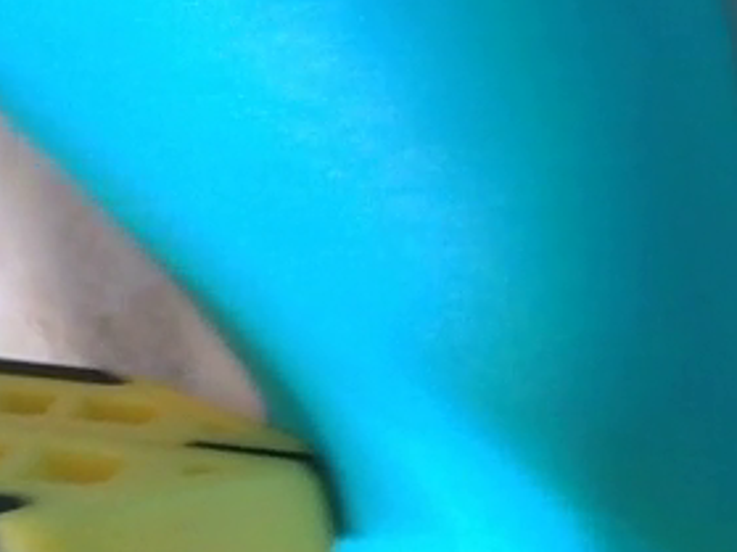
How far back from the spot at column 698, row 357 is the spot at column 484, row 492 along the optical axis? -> Approx. 2.7cm
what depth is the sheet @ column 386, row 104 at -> Approx. 8.9cm
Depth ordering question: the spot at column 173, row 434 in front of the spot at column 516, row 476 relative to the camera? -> No
